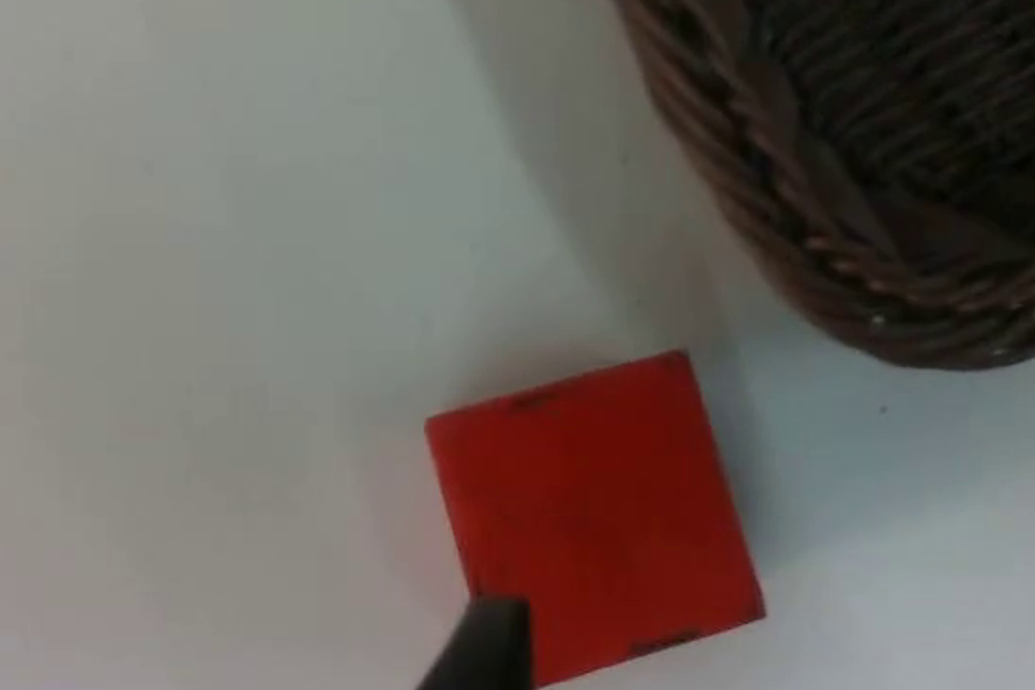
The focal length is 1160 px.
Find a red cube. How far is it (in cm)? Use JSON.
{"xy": [583, 484], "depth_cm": 20.2}
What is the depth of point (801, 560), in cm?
25.2
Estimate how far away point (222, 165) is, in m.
0.255
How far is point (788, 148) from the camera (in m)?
0.198
